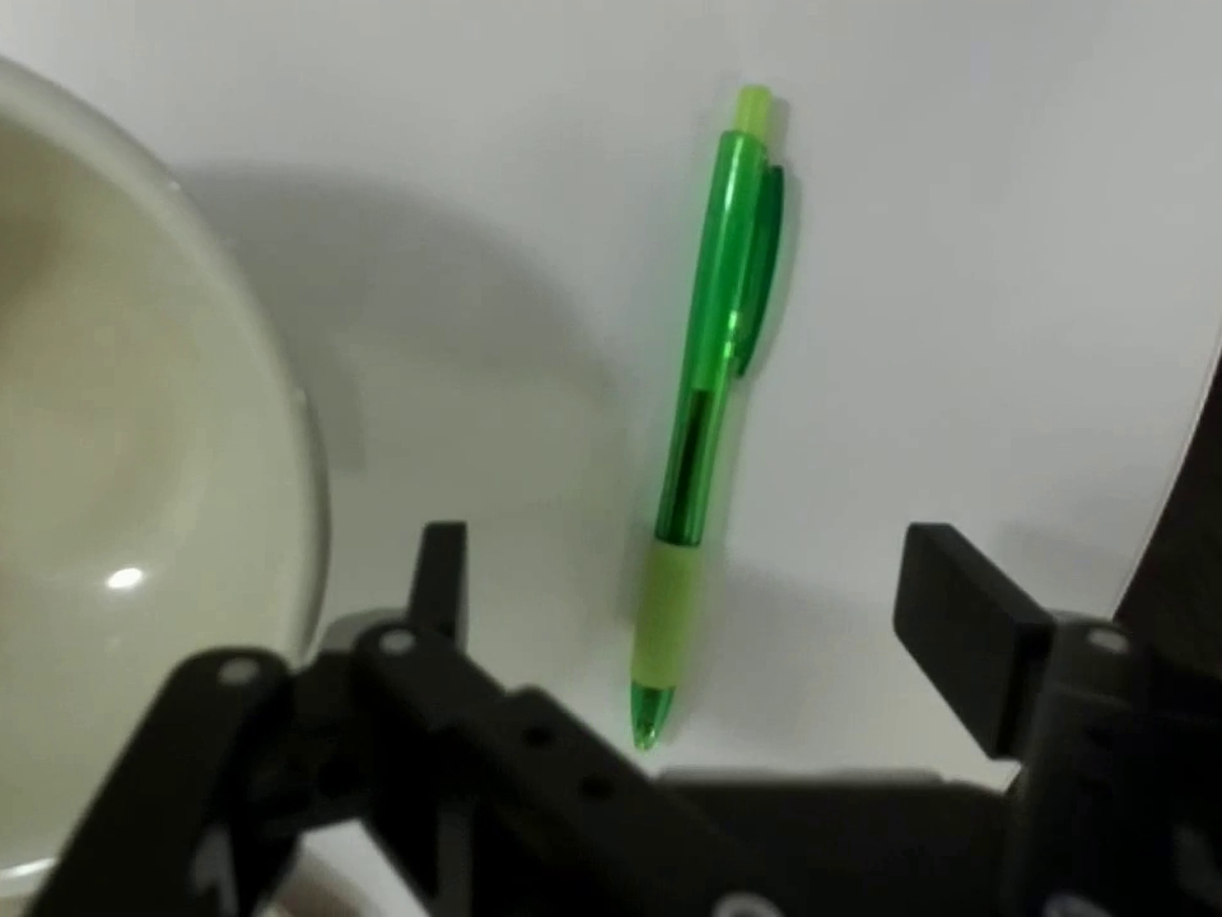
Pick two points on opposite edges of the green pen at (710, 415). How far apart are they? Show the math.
Physical size ≈ 14.2 cm
Opposite edges: (653, 744), (767, 88)
Size in the image = √((767 − 653)² + (744 − 88)²) = 666 px
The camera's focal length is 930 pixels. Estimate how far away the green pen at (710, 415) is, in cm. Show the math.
Distance from the camera = focal length × physical size / size in the image = 930 × 14.2 / 666 = 19.8 cm
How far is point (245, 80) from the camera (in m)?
0.176
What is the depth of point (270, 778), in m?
0.107
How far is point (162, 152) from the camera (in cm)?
18.0
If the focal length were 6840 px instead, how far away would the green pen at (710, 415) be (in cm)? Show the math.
Distance from the camera = focal length × physical size / size in the image = 6840 × 14.2 / 666 = 145.8 cm
